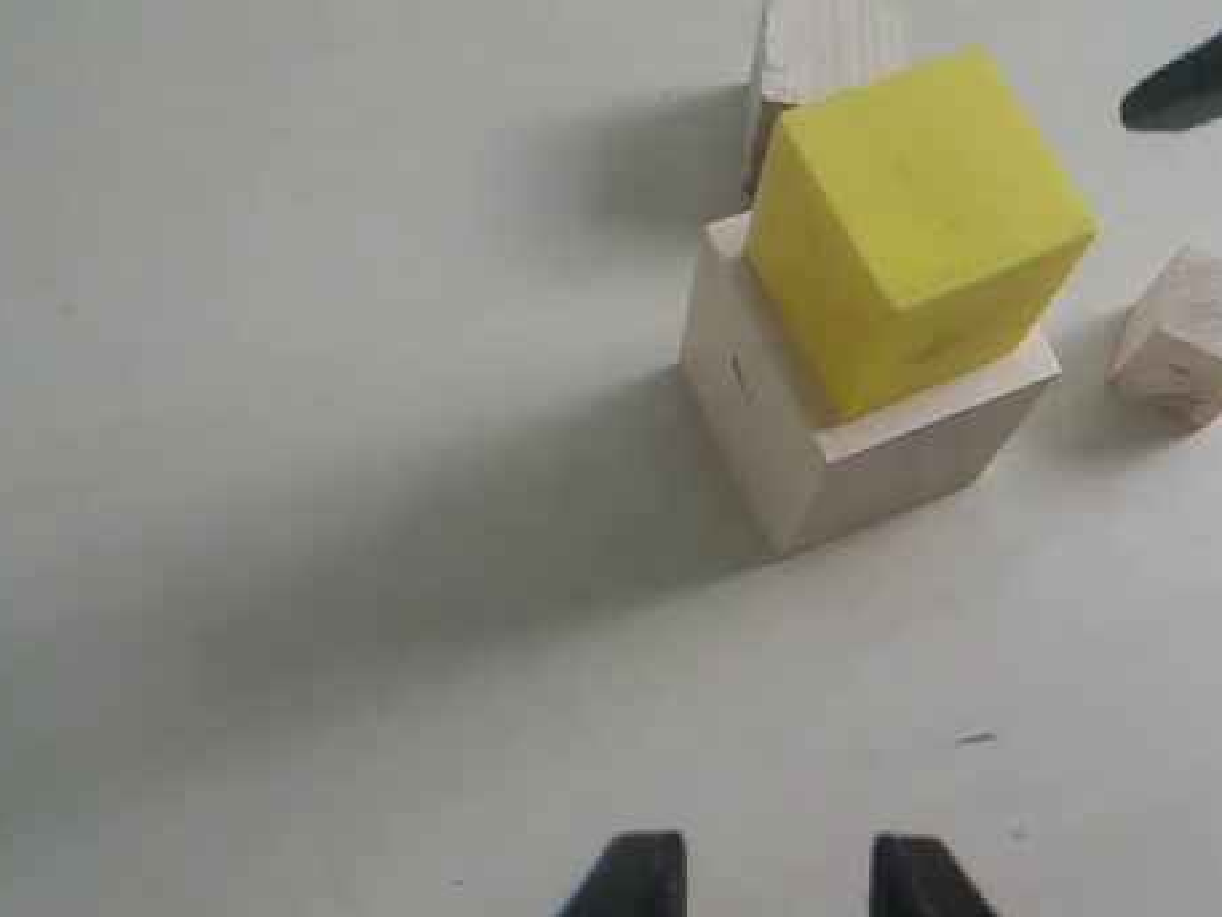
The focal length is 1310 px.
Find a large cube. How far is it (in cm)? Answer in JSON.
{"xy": [816, 474], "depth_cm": 37.0}
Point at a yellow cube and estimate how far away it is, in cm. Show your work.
Pixel: (923, 225)
Edge pixels: (773, 299), (1049, 151)
Apparent size = sqrt((1049 - 773)**2 + (299 - 151)**2) = 313 px
True size ~ 8.1 cm
Depth = focal length * true size / apparent size = 1310 * 8.1 / 313 = 33.9 cm
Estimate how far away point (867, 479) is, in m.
0.391
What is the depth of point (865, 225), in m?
0.312
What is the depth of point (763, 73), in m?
0.438
